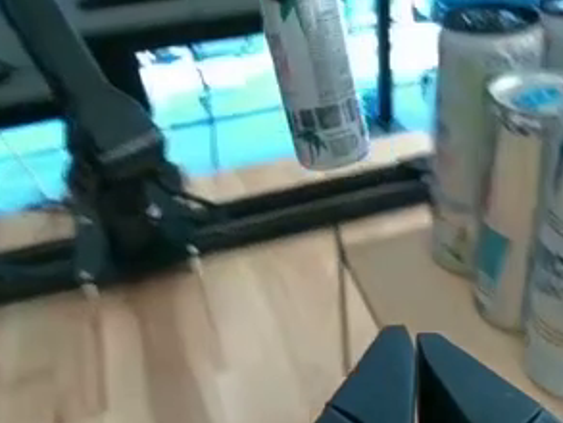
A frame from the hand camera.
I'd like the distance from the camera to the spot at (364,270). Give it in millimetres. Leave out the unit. 408
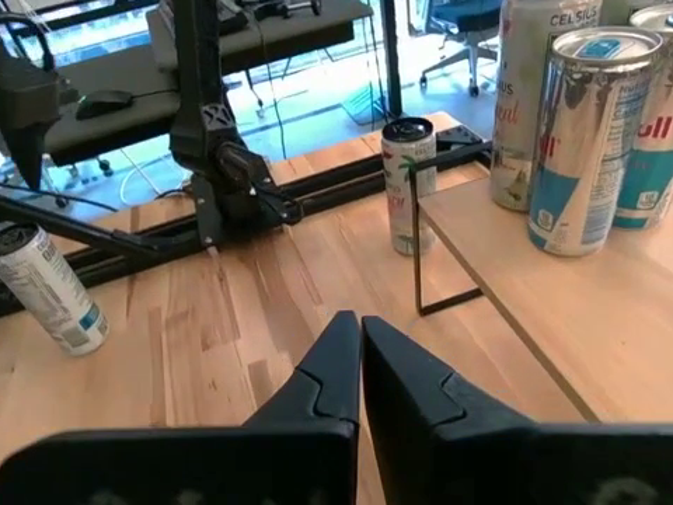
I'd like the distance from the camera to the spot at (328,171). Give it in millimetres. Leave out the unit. 715
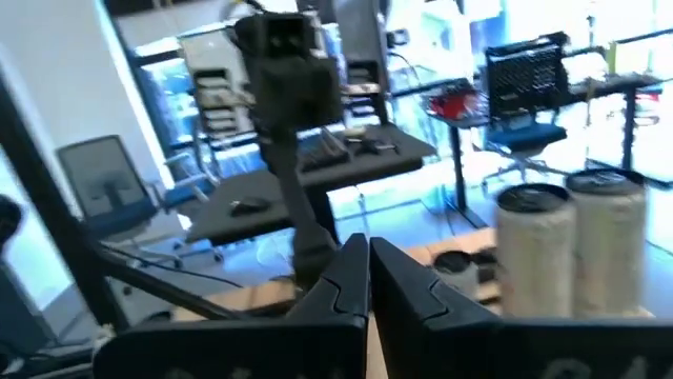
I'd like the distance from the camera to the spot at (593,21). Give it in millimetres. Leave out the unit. 3041
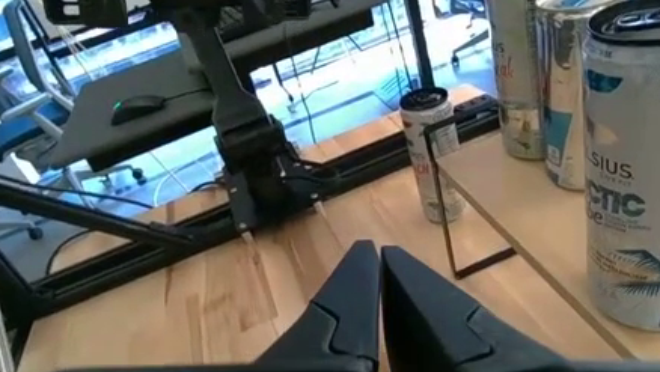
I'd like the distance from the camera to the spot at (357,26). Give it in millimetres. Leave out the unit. 1069
